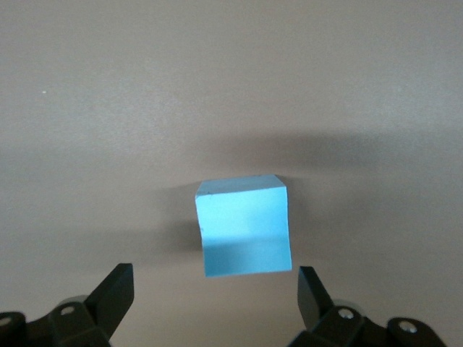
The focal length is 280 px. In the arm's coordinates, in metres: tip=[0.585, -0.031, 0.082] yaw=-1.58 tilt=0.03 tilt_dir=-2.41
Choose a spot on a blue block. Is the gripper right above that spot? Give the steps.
Blue block: at (241, 211)
Spot straight below the gripper: (217, 269)
Gap right in the picture ≈ 0.017 m
Gap up in the picture ≈ 0.038 m
Picture right, in the arm's axes = (cos(yaw), sin(yaw)) = (cos(-1.58), sin(-1.58)) = (-0.009, -1.000)
Picture up, in the arm's axes = (-sin(yaw), cos(yaw)) = (1.000, -0.009)
Move = gap right × picture right + gap up × picture up = 0.017 × (-0.009, -1.000) + 0.038 × (1.000, -0.009) = (0.038, -0.017) m
New position = tip + move = (0.585, -0.031) + (0.038, -0.017) = (0.623, -0.048) m
Length of the move = √(0.038² + (-0.017)²) = 0.042 m
Lined up (within 0.02 m)? 0.042 ≥ 0.02, so no
